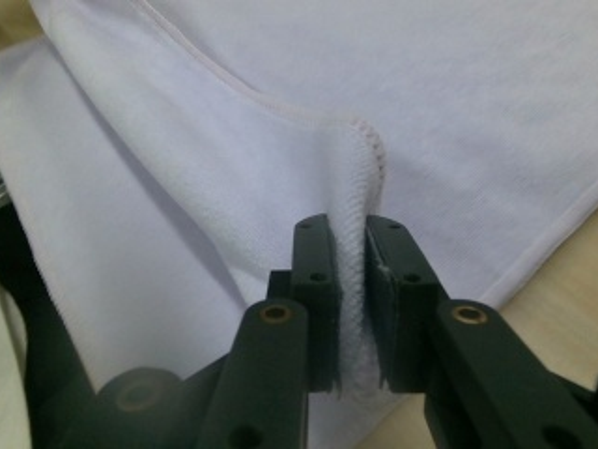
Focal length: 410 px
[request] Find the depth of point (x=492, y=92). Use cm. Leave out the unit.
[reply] 18.6
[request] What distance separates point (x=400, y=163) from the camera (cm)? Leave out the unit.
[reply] 17.6
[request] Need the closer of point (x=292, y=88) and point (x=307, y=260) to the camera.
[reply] point (x=307, y=260)
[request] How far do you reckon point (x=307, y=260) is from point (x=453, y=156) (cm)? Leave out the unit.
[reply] 11.4
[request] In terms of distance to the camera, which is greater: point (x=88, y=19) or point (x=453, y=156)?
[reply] point (x=88, y=19)
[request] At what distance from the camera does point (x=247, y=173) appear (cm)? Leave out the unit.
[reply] 16.8
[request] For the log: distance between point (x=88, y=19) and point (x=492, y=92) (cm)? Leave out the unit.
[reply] 23.5
